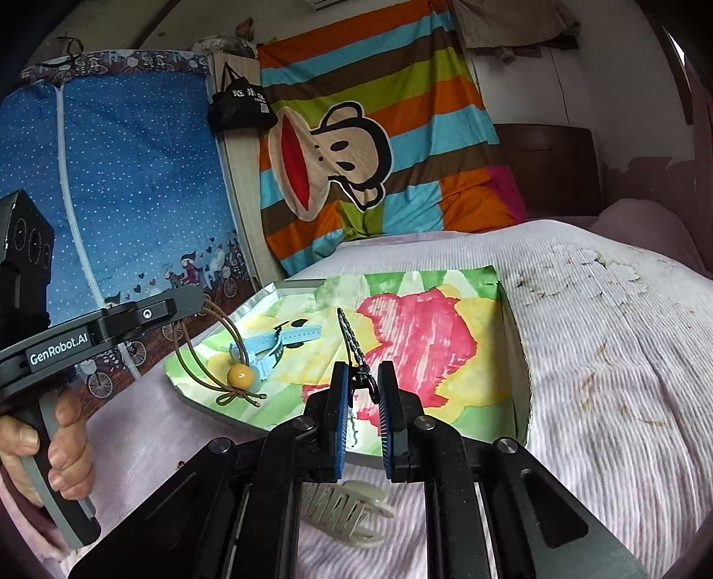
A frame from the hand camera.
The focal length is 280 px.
Prompt: how far away is the tray at x=519, y=356 from the camera in this shot
Report lengths in mm.
Response: 204 millimetres.

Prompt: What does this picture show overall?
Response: A gripper holds a dark braided cord above a painted shallow tray on a bed, while a hand at the left holds another gripper with a brown cord hanging from it.

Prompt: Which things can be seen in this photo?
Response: Two grippers, a hand, cords, a light blue strap, a painted tray, a hair claw clip, a bed, a black bag, a striped monkey blanket and a blue curtain.

Prompt: How far from the camera would you say the surface at x=235, y=136 is? Report lengths in mm.
Response: 1145 millimetres.

Prompt: Find which of the surface at x=172, y=452 and the surface at x=528, y=99 lies farther from the camera.
Response: The surface at x=528, y=99.

Prompt: Tell me if the surface at x=352, y=516 is farther away than the surface at x=545, y=173.
Response: No.

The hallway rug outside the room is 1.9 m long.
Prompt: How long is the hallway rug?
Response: 1.9 m

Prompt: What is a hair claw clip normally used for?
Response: Holding hair in place

